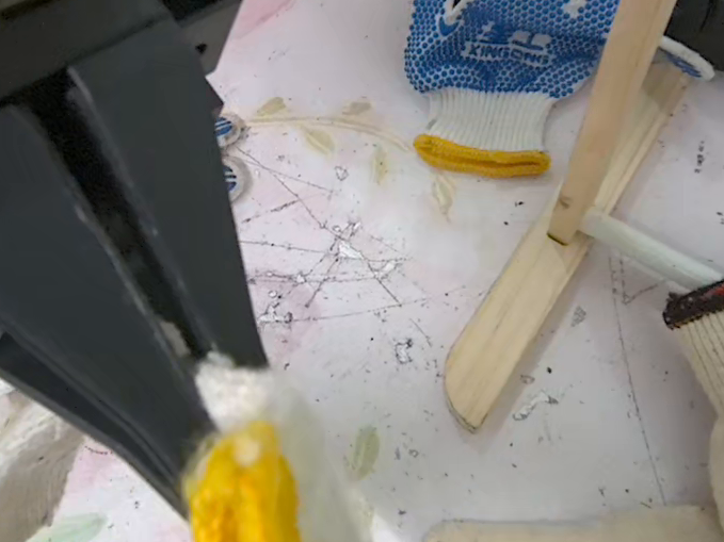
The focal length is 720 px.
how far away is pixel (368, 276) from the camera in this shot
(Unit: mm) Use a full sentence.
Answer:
Pixel (368, 276) sits 395 millimetres from the camera.
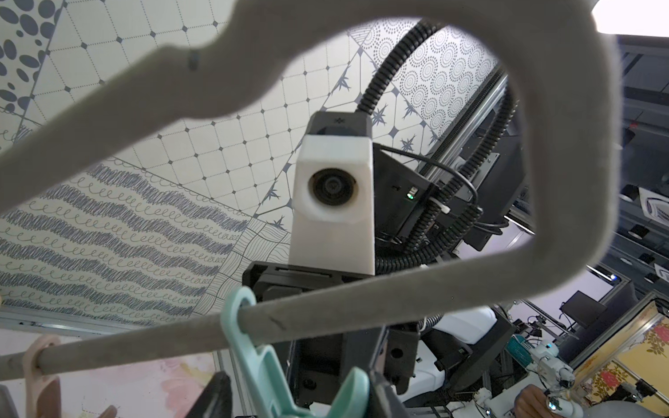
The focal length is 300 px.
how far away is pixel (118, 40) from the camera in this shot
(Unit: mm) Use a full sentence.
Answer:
Pixel (118, 40) sits 348 millimetres from the camera.
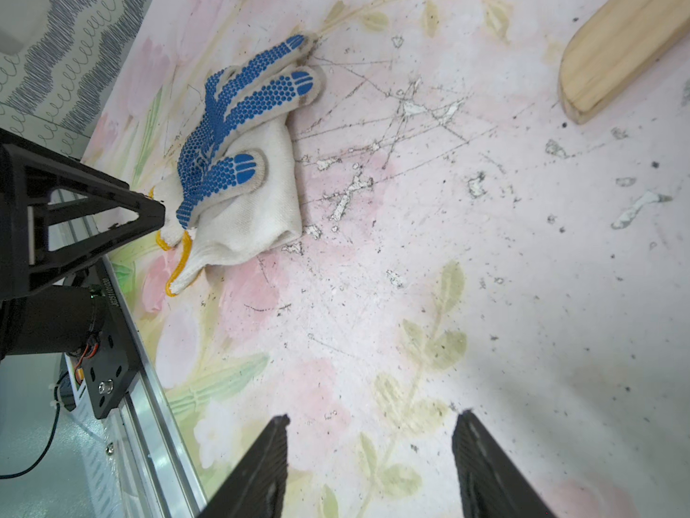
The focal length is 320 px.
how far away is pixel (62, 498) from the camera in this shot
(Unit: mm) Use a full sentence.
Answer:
Pixel (62, 498) sits 343 millimetres from the camera.
